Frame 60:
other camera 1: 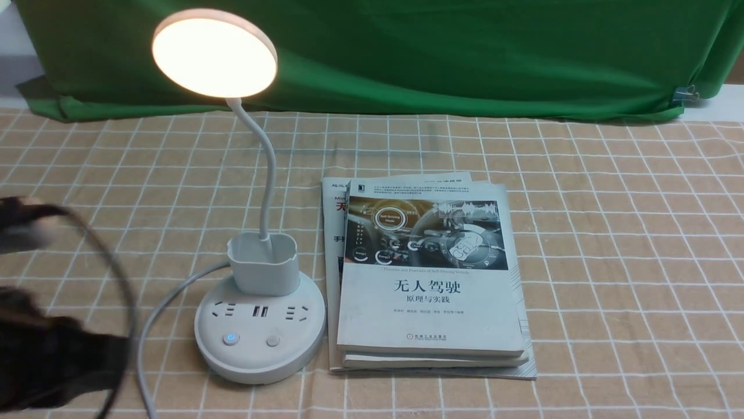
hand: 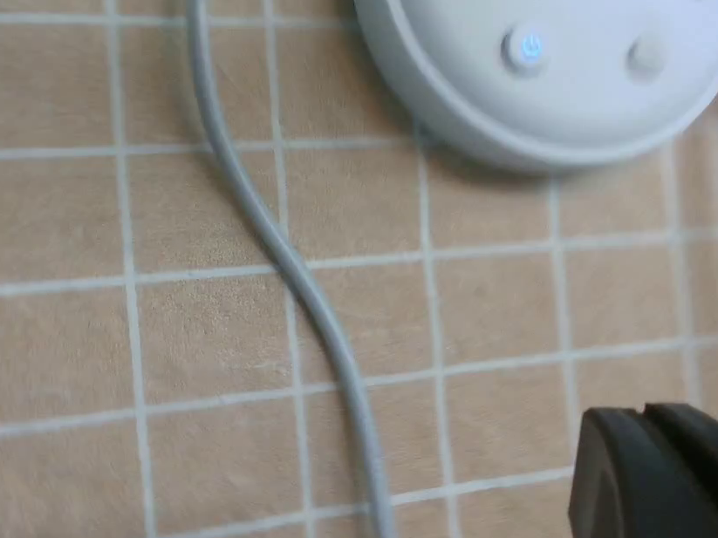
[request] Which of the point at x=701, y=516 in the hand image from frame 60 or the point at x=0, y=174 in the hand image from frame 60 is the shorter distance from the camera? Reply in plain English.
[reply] Closer: the point at x=701, y=516 in the hand image from frame 60
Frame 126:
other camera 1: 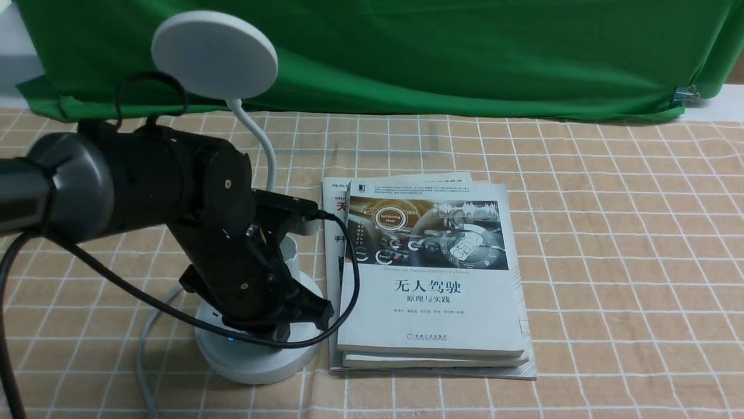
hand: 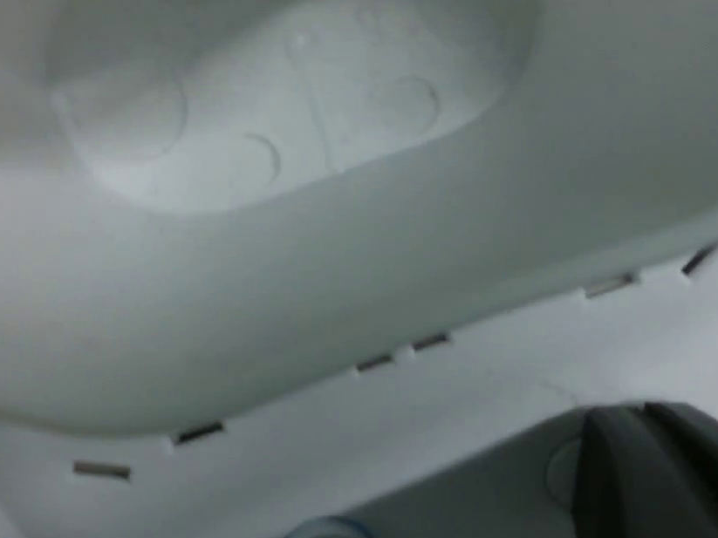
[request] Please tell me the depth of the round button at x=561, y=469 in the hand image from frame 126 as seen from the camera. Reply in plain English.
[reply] I'd estimate 4.7 inches.
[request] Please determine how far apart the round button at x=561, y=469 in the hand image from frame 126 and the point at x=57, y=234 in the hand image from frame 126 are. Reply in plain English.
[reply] Looks like 3.2 inches.
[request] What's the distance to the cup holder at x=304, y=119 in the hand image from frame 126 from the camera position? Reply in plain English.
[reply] I'd estimate 4.1 inches.
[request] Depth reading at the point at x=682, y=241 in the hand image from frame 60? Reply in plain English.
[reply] I'd say 12.1 inches.
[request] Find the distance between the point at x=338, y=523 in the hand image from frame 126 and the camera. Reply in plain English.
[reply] Maybe 4.5 inches.
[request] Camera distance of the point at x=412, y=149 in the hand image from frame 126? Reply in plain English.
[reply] Around 4.1 inches.
